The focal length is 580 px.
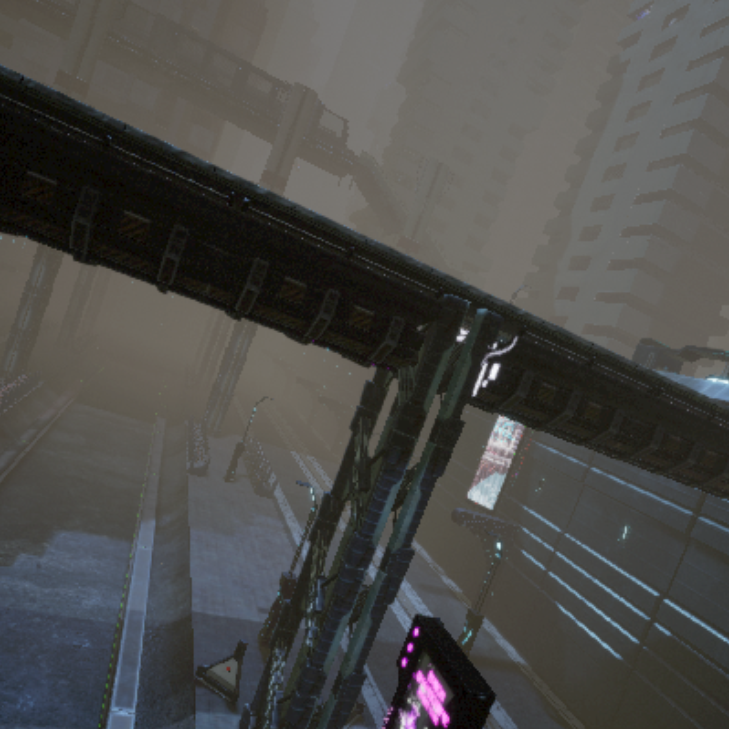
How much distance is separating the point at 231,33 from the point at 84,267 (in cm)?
3899

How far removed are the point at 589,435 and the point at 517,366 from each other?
259 centimetres

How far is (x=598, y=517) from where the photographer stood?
23.8 metres

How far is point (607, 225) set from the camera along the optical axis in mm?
53485

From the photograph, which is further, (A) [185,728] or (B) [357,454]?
(A) [185,728]

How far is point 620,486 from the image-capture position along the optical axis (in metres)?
23.1

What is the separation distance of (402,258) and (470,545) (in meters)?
24.9

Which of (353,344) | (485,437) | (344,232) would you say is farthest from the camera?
(485,437)

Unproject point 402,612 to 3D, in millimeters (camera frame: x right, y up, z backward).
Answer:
(1795, -11224, -25328)

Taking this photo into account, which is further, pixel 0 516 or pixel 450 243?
pixel 450 243

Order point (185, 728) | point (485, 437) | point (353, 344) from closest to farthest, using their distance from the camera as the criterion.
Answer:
1. point (353, 344)
2. point (185, 728)
3. point (485, 437)

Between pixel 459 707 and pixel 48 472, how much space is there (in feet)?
92.4

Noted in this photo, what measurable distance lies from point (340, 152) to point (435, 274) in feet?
167

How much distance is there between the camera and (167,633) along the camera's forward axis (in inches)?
763

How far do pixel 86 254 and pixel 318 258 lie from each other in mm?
3801

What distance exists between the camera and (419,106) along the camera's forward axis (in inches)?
2873

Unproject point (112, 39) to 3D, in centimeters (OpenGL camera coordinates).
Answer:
(-2021, 2616, -5186)

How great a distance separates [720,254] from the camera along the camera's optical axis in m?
49.9

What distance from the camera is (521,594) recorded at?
26473 millimetres

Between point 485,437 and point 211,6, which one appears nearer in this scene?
point 485,437

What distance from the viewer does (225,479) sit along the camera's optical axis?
35418mm

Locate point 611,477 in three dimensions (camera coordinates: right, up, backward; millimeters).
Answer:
(10528, -4857, -23739)

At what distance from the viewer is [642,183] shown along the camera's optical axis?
5105 cm
